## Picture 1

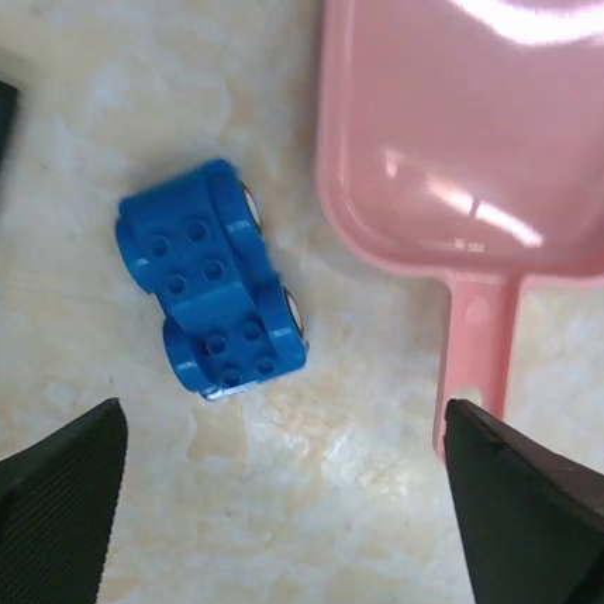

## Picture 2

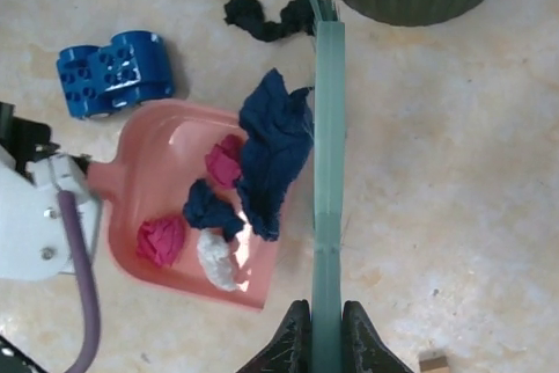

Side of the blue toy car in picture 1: left.
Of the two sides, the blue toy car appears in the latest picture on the left.
